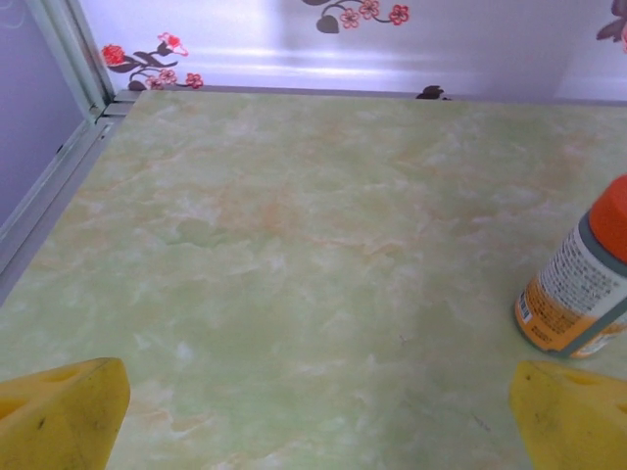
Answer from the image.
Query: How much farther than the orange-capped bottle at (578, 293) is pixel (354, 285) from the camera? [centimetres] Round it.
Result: The difference in camera distance, pixel (354, 285) minus the orange-capped bottle at (578, 293), is 7 cm.
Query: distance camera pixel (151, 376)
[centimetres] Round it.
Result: From where the picture was taken, pixel (151, 376) is about 23 cm away.
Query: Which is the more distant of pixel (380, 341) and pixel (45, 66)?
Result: Of pixel (380, 341) and pixel (45, 66), the more distant from the viewpoint is pixel (45, 66).
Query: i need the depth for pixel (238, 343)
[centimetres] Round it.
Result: In camera coordinates, pixel (238, 343) has a depth of 24 cm.
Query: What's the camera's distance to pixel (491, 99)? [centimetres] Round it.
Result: The depth of pixel (491, 99) is 46 cm.
